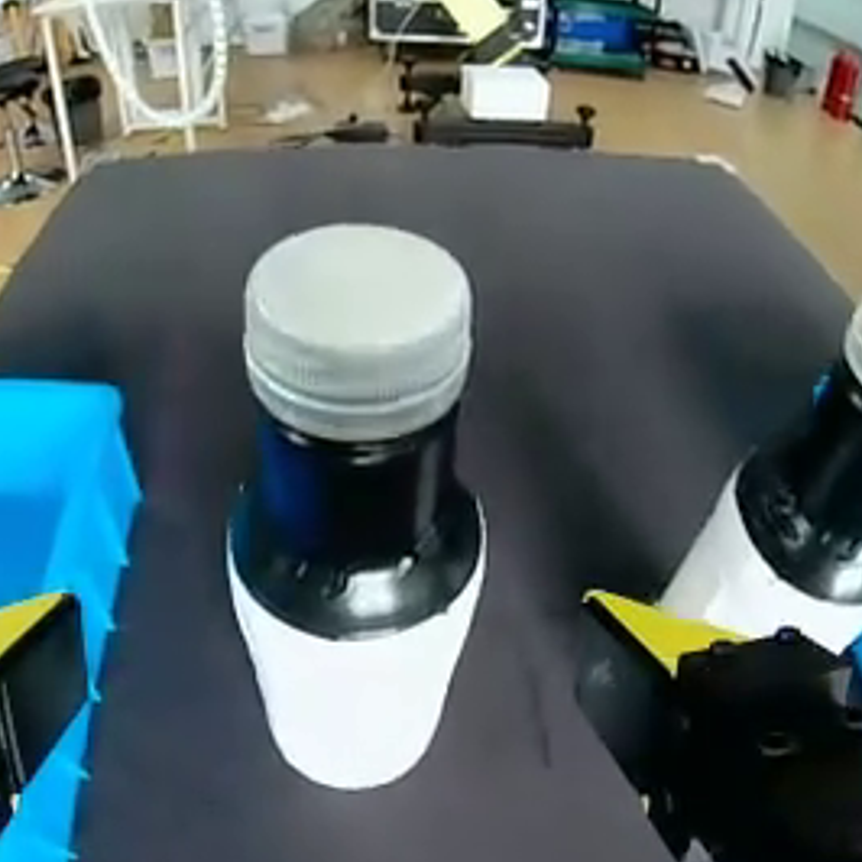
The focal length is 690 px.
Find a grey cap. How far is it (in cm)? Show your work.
Pixel: (358, 306)
Endpoints: (244, 332), (468, 332)
Size in pixels = 468 − 244 = 224 px
True size ≈ 3.7 cm
Distance from the camera = focal length × true size / size in pixels = 690 × 3.7 / 224 = 11.4 cm
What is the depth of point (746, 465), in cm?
17.1
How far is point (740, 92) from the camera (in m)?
3.29
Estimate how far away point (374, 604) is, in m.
0.14
